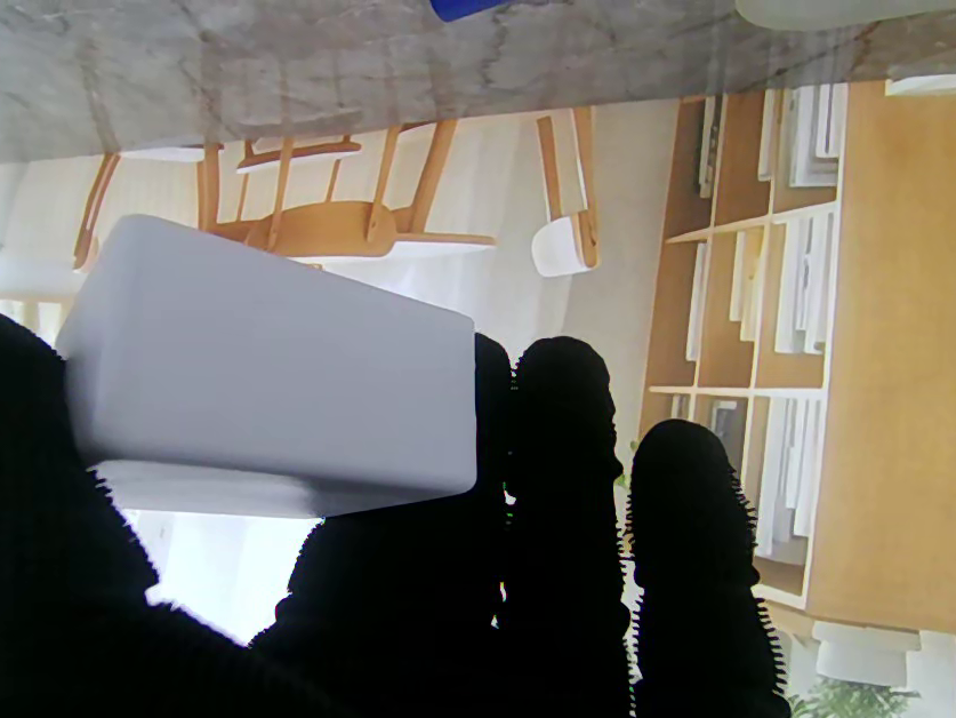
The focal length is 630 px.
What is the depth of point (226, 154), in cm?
66.0
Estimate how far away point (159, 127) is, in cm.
60.2
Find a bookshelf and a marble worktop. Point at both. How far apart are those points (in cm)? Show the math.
Bookshelf: pixel (904, 343), depth ≈ 38.7 cm
Marble worktop: pixel (274, 66), depth ≈ 45.9 cm
Difference across the image ≈ 46.2 cm
Depth difference = 45.9 - 38.7 = 7.2 cm
Straight-line distance = √(difference across the image² + depth difference²) = √(46.2² + 7.2²) = 46.8 cm
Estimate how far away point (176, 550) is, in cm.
60.1
